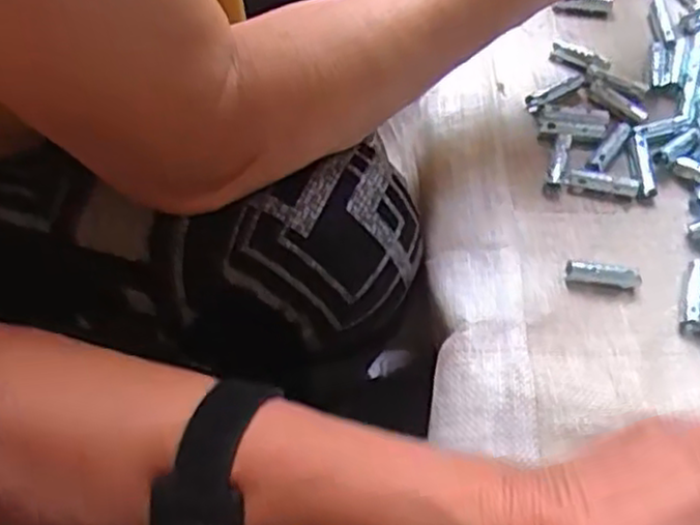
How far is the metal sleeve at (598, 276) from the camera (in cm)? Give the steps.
Edge pixels: (564, 271), (641, 281)
Actual span ≈ 4.1 cm
Span in the image = sqrt((641 - 564)^2 + (281 - 271)^2) = 78 px
Focal length ≈ 750 px
Distance = focal length * actual span / span in the image = 750 * 4.1 / 78 = 39.4 cm
